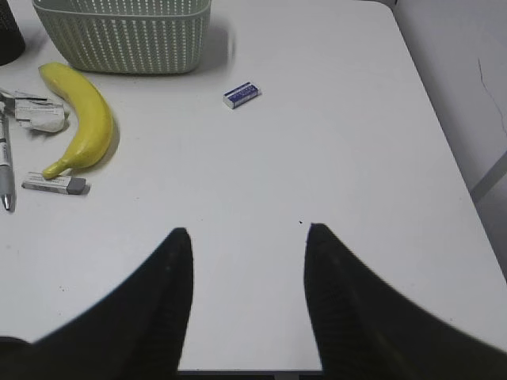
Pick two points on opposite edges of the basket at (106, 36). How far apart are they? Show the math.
Real size ≈ 18.2 cm
Edge pixels: (50, 37), (204, 37)
Apparent size = 204 - 50 = 154 px
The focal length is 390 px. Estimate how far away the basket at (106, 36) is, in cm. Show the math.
Depth = focal length × real size / apparent size = 390 × 18.2 / 154 = 46.1 cm
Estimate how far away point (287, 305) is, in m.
0.33
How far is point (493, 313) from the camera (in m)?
0.34
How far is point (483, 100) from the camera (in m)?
0.48
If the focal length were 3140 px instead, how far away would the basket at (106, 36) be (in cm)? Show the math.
Depth = focal length × real size / apparent size = 3140 × 18.2 / 154 = 371.1 cm
